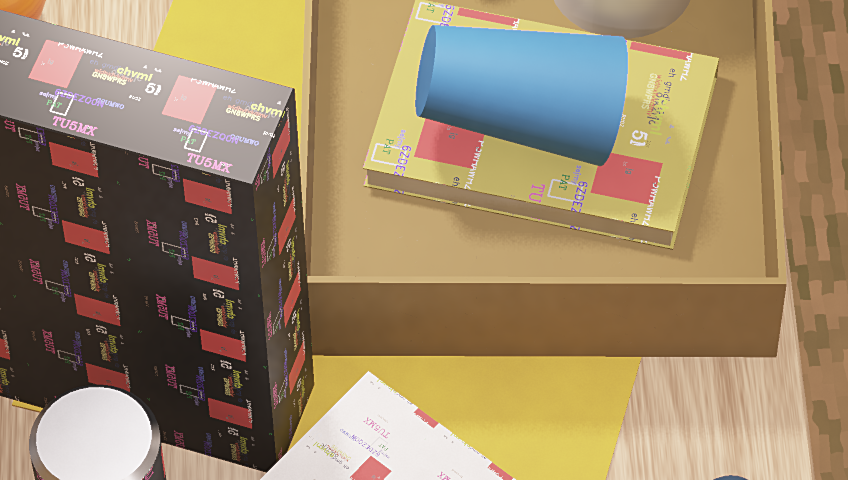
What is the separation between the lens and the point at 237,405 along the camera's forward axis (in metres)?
1.928

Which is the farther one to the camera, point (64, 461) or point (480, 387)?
point (480, 387)

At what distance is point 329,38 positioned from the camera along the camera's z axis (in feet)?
6.999

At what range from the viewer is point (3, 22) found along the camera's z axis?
5.896ft

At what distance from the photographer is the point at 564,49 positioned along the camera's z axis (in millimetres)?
2012

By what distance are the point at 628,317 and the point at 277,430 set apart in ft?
0.655

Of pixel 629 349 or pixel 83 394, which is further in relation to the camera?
pixel 629 349

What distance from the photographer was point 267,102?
1.770m

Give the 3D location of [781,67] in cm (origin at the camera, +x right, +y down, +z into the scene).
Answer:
(28.1, -13.6, 290.7)

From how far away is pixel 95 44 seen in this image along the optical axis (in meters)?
1.790

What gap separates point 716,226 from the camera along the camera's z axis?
2.061 meters

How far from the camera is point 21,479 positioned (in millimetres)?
1982

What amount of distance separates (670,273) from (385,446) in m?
0.205

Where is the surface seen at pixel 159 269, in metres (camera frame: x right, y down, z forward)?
(-0.132, 0.015, 1.838)

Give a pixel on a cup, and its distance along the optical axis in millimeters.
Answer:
(526, 87), 2002 millimeters

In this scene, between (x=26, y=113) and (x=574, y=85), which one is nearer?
(x=26, y=113)

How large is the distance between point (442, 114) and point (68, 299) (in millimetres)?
247

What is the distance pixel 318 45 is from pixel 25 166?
36.7 cm
